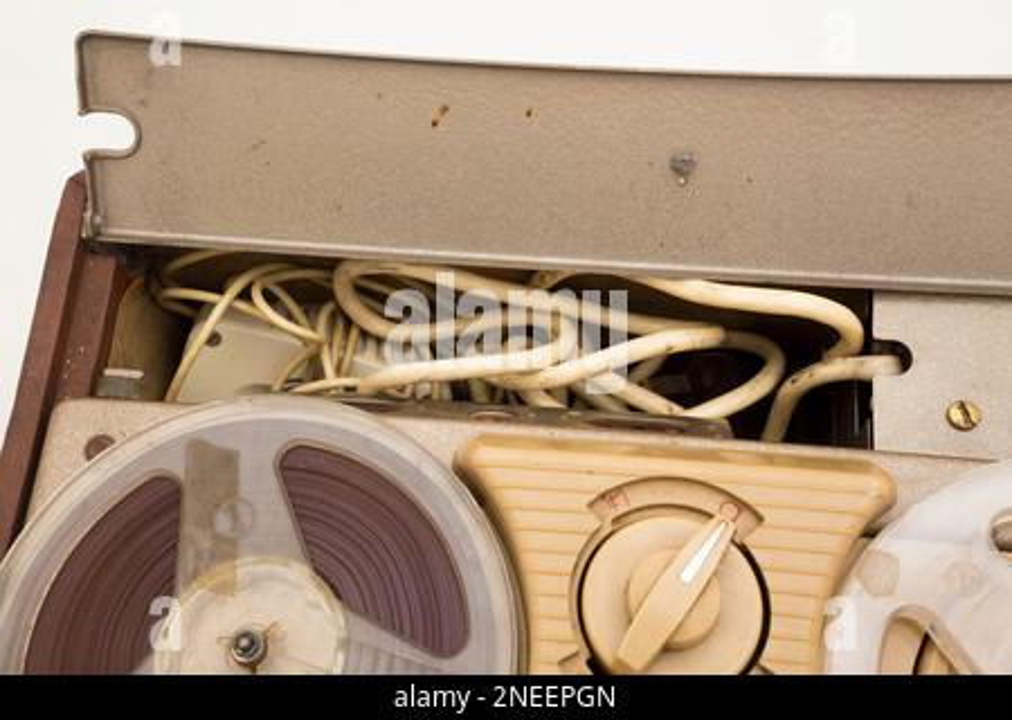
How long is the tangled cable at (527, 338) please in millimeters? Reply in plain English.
Measured along its longest side, the tangled cable at (527, 338) is about 239 millimetres.
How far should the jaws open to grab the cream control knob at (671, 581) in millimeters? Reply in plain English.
The width of the cream control knob at (671, 581) is 50 millimetres.
